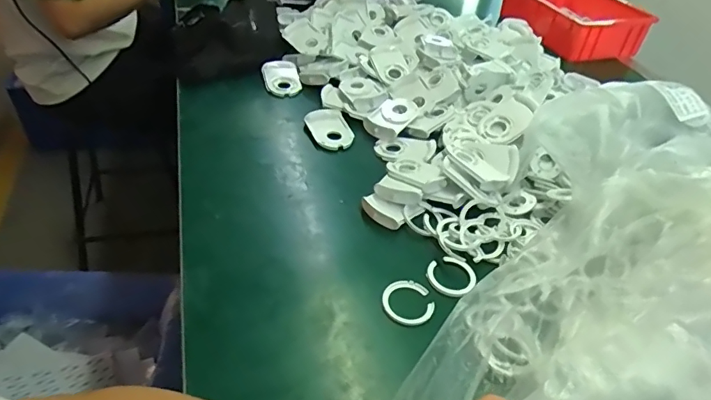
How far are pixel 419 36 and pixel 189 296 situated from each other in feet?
2.174

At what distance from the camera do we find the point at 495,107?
0.692 meters

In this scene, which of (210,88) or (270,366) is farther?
(210,88)

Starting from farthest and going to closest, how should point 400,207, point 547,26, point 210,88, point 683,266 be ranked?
point 547,26 > point 210,88 > point 400,207 > point 683,266

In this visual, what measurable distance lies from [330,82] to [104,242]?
1.064 metres

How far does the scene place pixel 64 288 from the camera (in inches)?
47.31

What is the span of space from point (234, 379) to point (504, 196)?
40.7 cm

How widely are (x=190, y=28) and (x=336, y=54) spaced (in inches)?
11.42

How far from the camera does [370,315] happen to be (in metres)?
0.475

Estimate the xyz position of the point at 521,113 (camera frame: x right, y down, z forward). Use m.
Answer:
(0.231, -0.121, 0.674)

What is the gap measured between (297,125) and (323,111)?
0.153 ft

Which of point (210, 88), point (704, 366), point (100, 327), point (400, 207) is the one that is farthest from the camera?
point (100, 327)

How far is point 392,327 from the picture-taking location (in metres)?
0.466

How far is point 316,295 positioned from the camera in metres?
0.493

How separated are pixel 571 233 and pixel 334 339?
0.784 feet

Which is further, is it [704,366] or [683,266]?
[683,266]

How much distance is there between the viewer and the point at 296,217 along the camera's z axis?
1.856ft

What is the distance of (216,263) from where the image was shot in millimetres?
501

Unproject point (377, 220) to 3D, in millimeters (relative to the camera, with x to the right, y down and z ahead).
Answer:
(26, 24, 567)

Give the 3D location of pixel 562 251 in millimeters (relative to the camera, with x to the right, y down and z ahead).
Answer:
(188, 47, 440)

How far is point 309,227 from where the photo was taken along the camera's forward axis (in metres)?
0.556

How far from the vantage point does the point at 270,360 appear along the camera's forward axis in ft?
1.394
